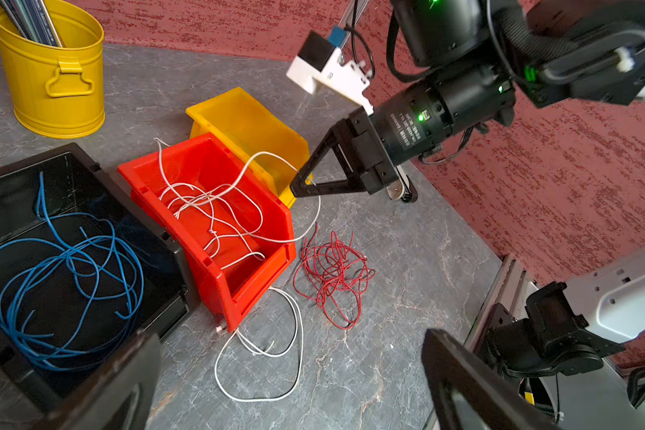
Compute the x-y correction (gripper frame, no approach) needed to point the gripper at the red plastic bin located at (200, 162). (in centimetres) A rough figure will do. left 12 centimetres, down 5 centimetres
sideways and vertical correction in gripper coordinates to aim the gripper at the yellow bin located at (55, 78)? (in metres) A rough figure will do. left 0.24 metres, up 0.05 metres
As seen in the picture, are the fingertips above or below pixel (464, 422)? above
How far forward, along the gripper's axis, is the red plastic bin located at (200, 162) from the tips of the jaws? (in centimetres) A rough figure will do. 27 centimetres
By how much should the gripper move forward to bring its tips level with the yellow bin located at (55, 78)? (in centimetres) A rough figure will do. 24 centimetres
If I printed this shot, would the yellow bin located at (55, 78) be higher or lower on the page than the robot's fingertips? higher
